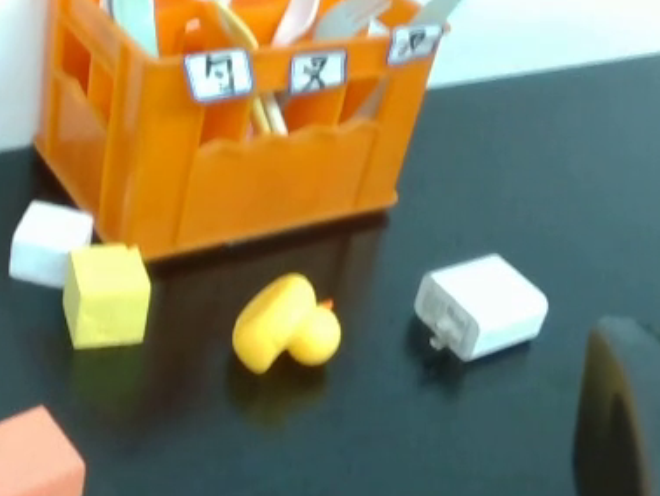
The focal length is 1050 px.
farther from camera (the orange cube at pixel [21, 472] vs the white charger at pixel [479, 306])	The white charger.
